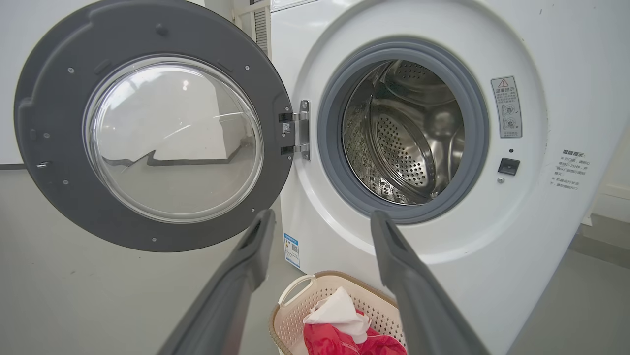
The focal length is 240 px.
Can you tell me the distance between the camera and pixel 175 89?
402 millimetres

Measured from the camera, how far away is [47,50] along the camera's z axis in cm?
32.9

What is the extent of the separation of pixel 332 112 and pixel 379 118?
0.362 m

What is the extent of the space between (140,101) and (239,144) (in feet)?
0.573

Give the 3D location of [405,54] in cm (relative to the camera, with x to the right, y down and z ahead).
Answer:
(14.8, -22.7, 38.4)

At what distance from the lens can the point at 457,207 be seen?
1.333 feet

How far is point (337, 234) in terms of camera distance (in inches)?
23.71

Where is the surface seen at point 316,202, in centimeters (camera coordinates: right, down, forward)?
(0.7, 1.4, 63.2)

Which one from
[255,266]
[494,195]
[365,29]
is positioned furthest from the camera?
[365,29]

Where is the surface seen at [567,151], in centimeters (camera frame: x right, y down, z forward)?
(30.8, -5.4, 27.8)

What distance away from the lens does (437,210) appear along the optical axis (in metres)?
0.429

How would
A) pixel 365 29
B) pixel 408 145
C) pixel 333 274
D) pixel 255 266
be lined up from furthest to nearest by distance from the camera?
1. pixel 408 145
2. pixel 333 274
3. pixel 365 29
4. pixel 255 266

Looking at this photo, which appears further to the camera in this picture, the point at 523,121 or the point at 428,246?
the point at 428,246

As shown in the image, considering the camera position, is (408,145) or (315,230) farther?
(408,145)

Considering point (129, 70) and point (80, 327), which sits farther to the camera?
point (80, 327)

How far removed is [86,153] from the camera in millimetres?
385

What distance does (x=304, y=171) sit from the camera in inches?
25.03

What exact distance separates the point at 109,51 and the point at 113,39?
1.9cm

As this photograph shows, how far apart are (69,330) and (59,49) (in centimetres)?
69.4

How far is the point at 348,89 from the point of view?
1.711 ft

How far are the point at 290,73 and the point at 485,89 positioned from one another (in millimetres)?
383

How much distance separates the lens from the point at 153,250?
492 millimetres

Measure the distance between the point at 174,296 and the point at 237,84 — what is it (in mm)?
640
